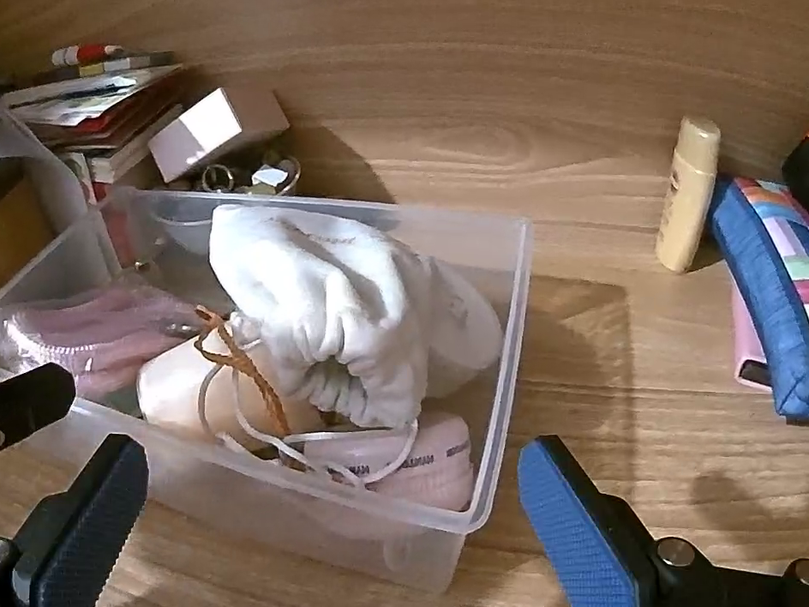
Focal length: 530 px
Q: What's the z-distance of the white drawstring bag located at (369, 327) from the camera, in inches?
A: The white drawstring bag located at (369, 327) is at a depth of 6.1 inches.
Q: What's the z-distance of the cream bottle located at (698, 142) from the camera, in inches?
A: The cream bottle located at (698, 142) is at a depth of 9.6 inches.
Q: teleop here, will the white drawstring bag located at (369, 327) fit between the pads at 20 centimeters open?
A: Yes
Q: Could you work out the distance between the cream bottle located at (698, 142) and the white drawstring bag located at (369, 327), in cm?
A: Between the cream bottle located at (698, 142) and the white drawstring bag located at (369, 327), the distance is 24.3 centimeters.
